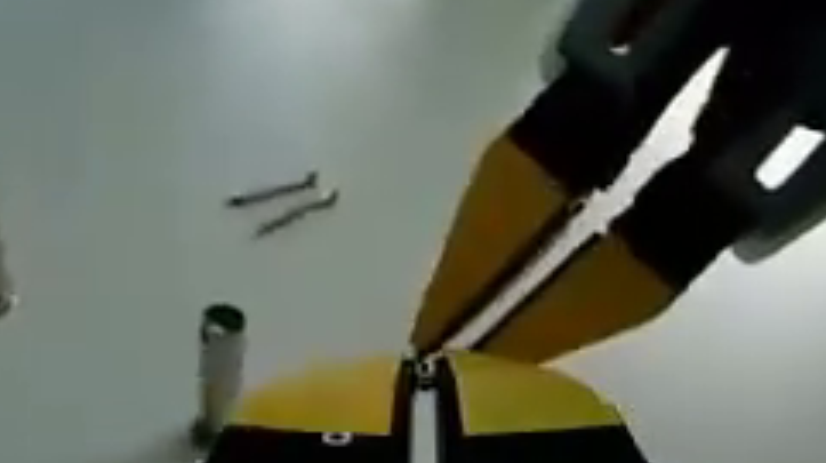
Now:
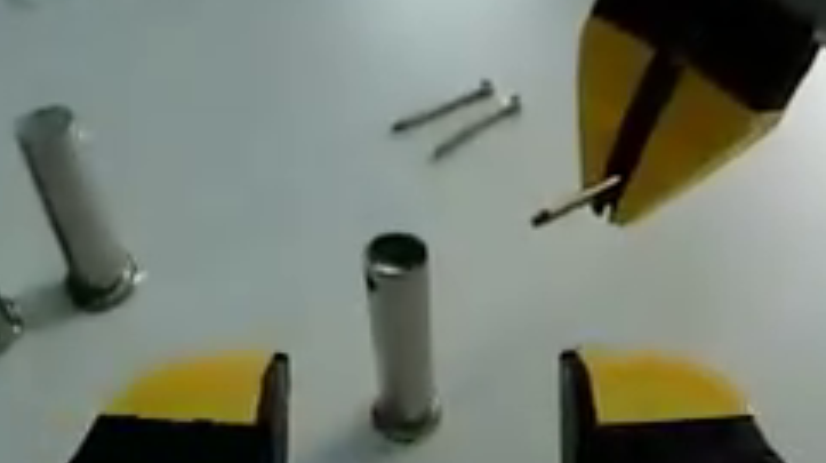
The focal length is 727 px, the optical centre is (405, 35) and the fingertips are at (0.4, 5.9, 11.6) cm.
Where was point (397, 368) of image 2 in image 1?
[211, 406]
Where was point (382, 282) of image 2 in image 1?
[213, 340]
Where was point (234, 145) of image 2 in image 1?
[100, 195]
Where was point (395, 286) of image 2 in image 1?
[221, 344]
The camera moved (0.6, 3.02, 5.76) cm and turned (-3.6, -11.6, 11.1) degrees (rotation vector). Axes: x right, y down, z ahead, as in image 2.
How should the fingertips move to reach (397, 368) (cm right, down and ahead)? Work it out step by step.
Same point in image 1: (211, 406)
Lens distortion: too large to triangulate
Depth ~ 15.7 cm
Right of the camera ~ -0.2 cm
Down from the camera ~ 7.8 cm
Offset = (right, down, depth) - fingertips = (-0.2, 7.8, 15.7) - (0.4, 5.9, 11.6) = (-0.6, 1.9, 4.1) cm
Between the fingers? no
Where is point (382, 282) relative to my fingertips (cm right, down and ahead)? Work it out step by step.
Same point in image 1: (213, 340)
Lens distortion: too large to triangulate
Depth ~ 14.4 cm
Right of the camera ~ -0.5 cm
Down from the camera ~ 5.1 cm
Offset = (right, down, depth) - fingertips = (-0.5, 5.1, 14.4) - (0.4, 5.9, 11.6) = (-0.9, -0.8, 2.8) cm
Between the fingers? no
